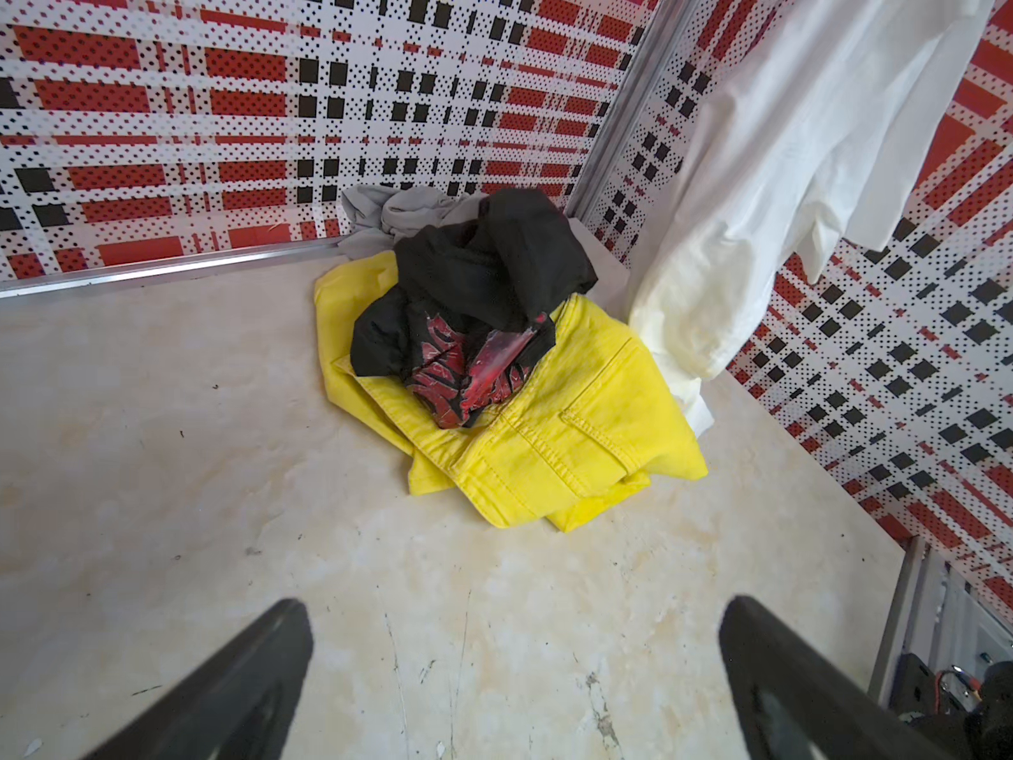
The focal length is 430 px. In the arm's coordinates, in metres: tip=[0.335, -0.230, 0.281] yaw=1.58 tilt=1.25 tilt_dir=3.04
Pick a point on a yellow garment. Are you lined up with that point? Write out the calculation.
Yellow garment: at (559, 453)
Going straight down, the gripper lands at: (383, 754)
Offset right in the image: about 0.113 m
Offset up in the image: about 0.196 m
Image right, in the arm's axes = (cos(yaw), sin(yaw)) = (cos(1.58), sin(1.58)) = (-0.009, 1.000)
Image up, in the arm's axes = (-sin(yaw), cos(yaw)) = (-1.000, -0.009)
Move = offset right * image right + offset up * image up = 0.113 * (-0.009, 1.000) + 0.196 * (-1.000, -0.009) = (-0.197, 0.111) m
New position = tip + move = (0.335, -0.230) + (-0.197, 0.111) = (0.138, -0.119) m
Distance to move = sqrt((-0.197)^2 + 0.111^2) = 0.226 m
Lined up (within 0.02 m)? 0.226 >= 0.02, so no
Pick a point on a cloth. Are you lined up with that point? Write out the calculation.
Cloth: at (457, 330)
Going straight down, the gripper lands at: (383, 754)
Offset right in the image: about 0.003 m
Offset up in the image: about 0.273 m
Image right, in the arm's axes = (cos(yaw), sin(yaw)) = (cos(1.58), sin(1.58)) = (-0.009, 1.000)
Image up, in the arm's axes = (-sin(yaw), cos(yaw)) = (-1.000, -0.009)
Move = offset right * image right + offset up * image up = 0.003 * (-0.009, 1.000) + 0.273 * (-1.000, -0.009) = (-0.273, 0.001) m
New position = tip + move = (0.335, -0.230) + (-0.273, 0.001) = (0.062, -0.229) m
Distance to move = sqrt((-0.273)^2 + 0.001^2) = 0.273 m
Lined up (within 0.02 m)? 0.273 >= 0.02, so no
